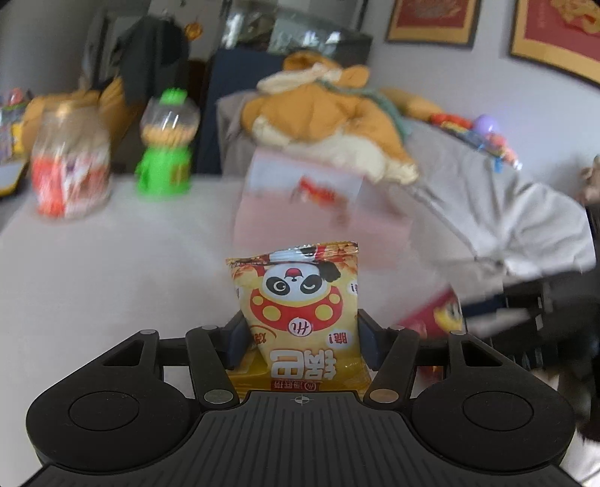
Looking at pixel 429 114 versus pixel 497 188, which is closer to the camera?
pixel 497 188

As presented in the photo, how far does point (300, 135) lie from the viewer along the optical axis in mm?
1001

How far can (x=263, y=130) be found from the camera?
104.0 cm

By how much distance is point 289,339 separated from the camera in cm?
12.0

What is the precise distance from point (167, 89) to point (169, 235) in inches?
48.13

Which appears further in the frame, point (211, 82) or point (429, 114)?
point (211, 82)

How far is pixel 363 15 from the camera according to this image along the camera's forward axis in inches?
60.60

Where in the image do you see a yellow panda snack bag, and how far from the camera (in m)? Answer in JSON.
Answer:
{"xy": [300, 299], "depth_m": 0.125}

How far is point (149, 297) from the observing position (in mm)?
209

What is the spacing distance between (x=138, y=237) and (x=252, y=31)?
158.2 cm

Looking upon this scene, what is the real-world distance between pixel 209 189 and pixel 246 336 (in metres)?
0.34

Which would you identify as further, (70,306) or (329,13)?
(329,13)

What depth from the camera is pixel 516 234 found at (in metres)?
0.72

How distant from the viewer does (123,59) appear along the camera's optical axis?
0.86 metres

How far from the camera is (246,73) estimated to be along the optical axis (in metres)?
1.32

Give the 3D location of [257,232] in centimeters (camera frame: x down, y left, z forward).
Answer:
(-1.5, 4.6, 29.4)

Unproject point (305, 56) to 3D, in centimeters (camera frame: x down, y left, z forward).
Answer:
(-103.8, -2.2, 127.0)

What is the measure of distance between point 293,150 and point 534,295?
38.28 inches
